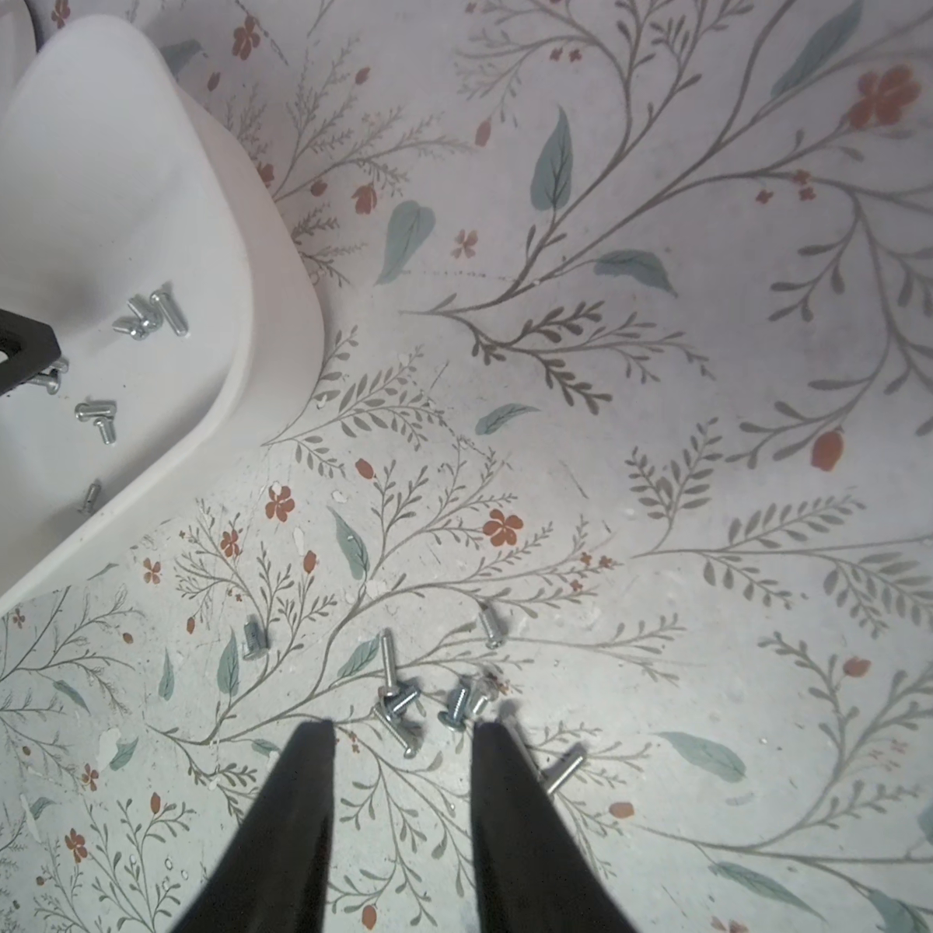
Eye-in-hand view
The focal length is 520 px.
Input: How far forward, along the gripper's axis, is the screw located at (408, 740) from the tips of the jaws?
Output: 8.0 centimeters
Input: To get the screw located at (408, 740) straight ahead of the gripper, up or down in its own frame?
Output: down
